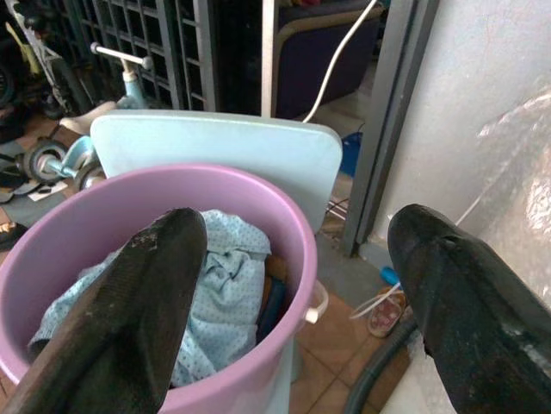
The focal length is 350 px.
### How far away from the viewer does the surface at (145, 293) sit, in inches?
2.5

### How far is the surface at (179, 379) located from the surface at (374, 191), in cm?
77.3

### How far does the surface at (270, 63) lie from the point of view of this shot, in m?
1.180

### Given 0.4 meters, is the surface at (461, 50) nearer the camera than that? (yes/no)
no

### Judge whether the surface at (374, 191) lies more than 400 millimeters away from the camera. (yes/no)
yes

